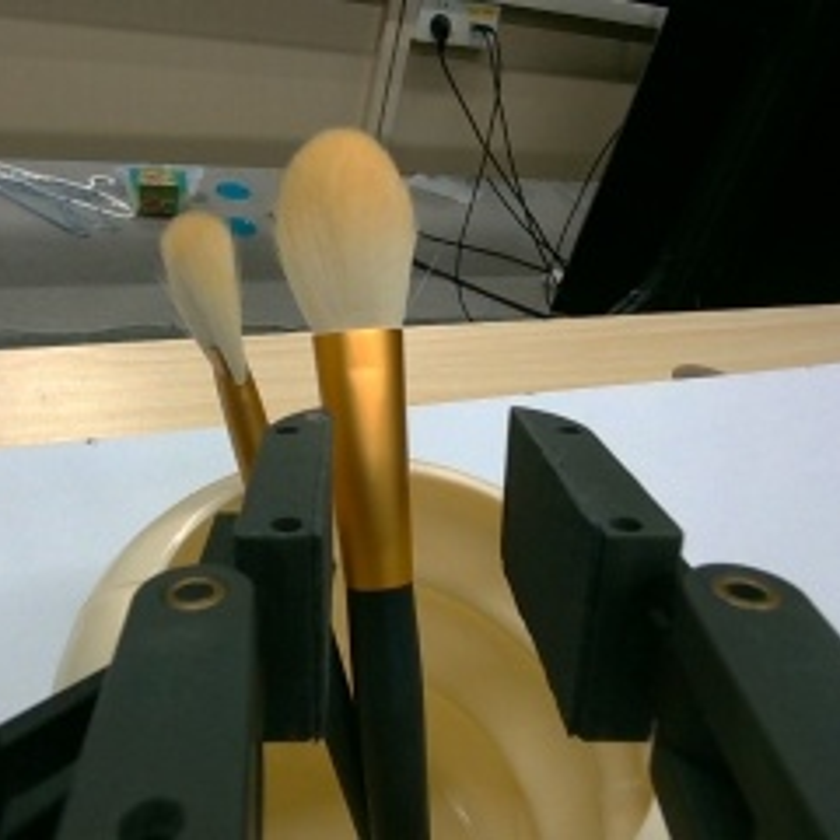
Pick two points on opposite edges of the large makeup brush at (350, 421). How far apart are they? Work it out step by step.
True size ≈ 9.9 cm
Endpoints: (344, 130), (357, 711)
Size in the image = sqrt((357 - 344)^2 + (711 - 130)^2) = 581 px
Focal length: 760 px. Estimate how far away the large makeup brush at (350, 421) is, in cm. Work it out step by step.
Depth = focal length * true size / size in the image = 760 * 9.9 / 581 = 13.0 cm
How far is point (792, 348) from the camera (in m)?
0.510
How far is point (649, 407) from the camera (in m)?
0.376
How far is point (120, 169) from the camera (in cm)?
218.8
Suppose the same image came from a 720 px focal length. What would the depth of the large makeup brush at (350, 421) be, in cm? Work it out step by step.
Depth = focal length * true size / size in the image = 720 * 9.9 / 581 = 12.3 cm
